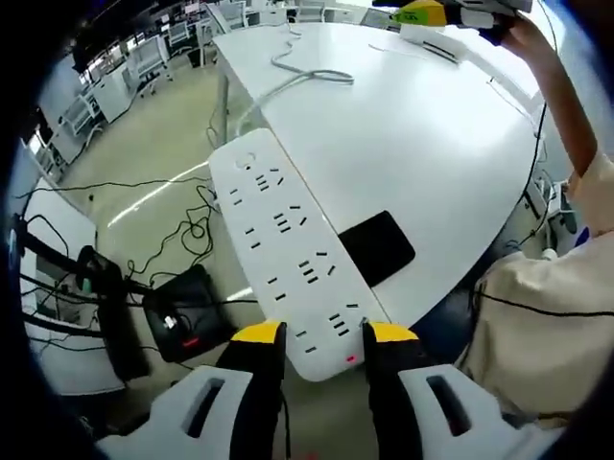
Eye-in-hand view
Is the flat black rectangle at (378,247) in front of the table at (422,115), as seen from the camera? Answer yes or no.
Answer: Yes.
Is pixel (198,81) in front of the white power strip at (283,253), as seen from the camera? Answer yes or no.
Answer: No.
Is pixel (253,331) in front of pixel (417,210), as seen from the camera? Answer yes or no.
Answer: Yes.
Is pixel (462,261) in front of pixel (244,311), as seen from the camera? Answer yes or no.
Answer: Yes.
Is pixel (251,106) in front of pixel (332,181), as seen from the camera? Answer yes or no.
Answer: No.
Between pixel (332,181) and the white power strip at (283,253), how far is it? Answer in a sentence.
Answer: The white power strip at (283,253) and pixel (332,181) sit about 83 mm from each other.
